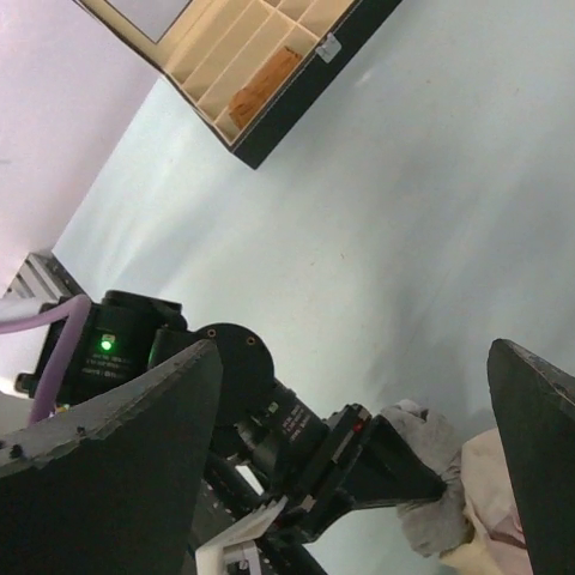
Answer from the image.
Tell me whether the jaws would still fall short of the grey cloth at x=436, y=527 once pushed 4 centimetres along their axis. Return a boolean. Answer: False
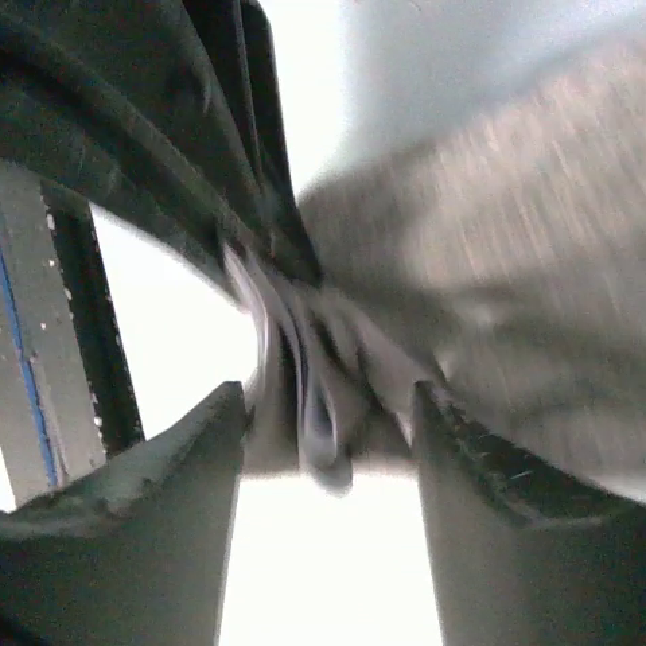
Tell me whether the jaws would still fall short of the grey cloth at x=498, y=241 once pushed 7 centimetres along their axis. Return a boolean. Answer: False
